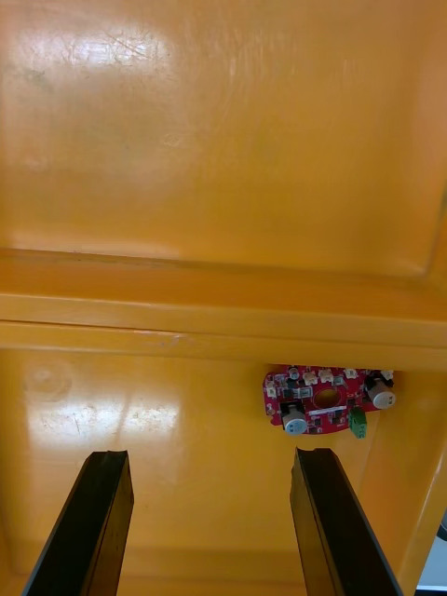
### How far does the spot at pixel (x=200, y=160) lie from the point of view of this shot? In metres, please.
I'd estimate 0.220 m.

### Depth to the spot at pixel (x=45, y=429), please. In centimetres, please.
I'd estimate 28.2 cm.

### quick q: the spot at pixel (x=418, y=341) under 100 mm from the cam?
No.

